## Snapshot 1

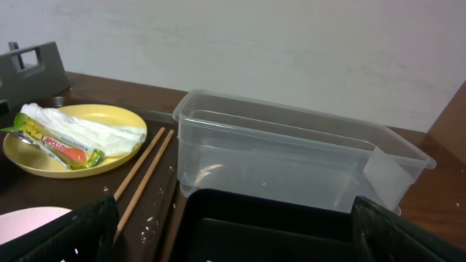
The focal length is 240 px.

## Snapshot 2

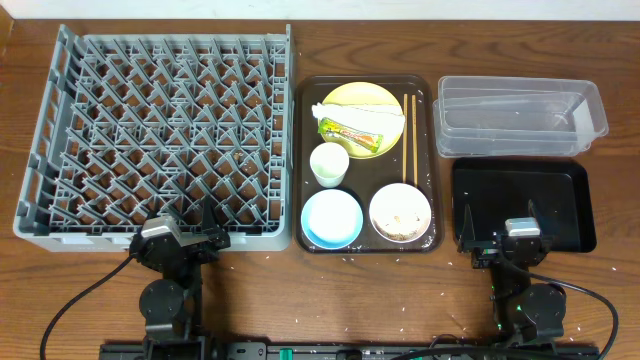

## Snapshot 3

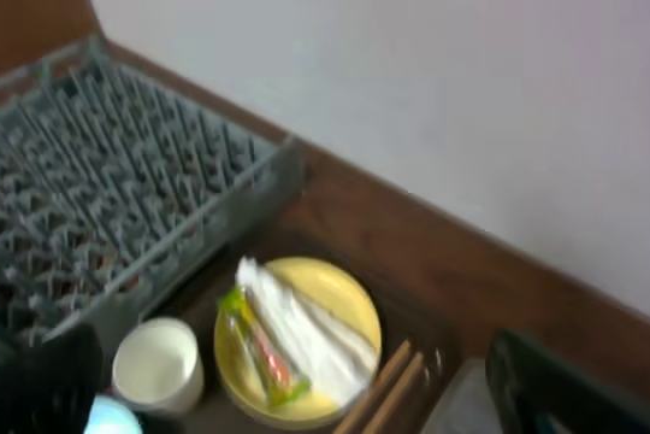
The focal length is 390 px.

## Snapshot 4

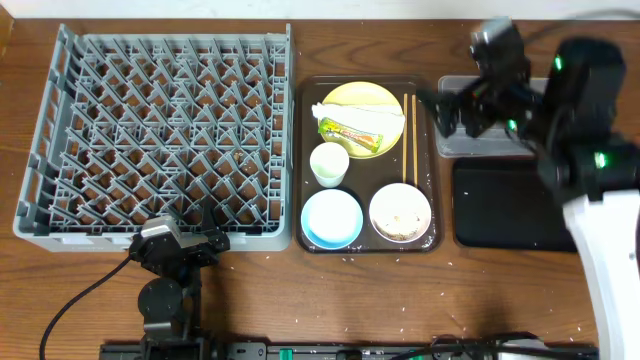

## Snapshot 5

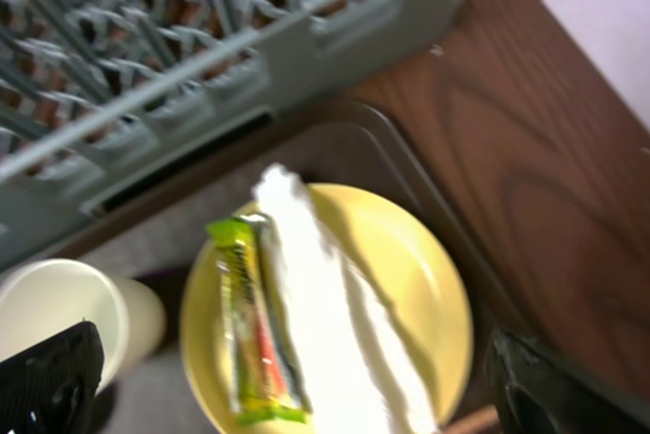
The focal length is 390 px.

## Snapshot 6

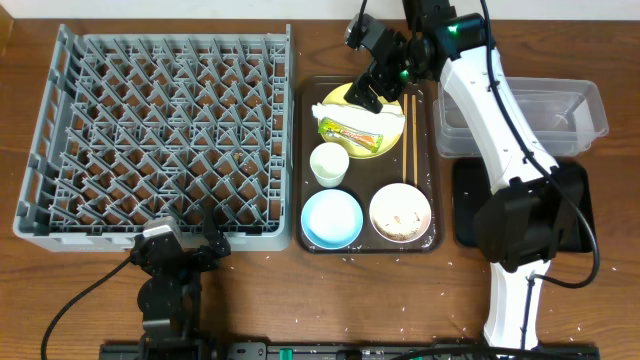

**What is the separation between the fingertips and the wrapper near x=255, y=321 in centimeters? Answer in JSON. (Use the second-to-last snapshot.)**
{"value_cm": 16.7}

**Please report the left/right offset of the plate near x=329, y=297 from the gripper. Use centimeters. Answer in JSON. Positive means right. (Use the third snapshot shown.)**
{"right_cm": 4.7}

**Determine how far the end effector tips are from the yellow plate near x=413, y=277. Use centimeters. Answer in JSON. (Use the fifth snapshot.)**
{"value_cm": 19.6}

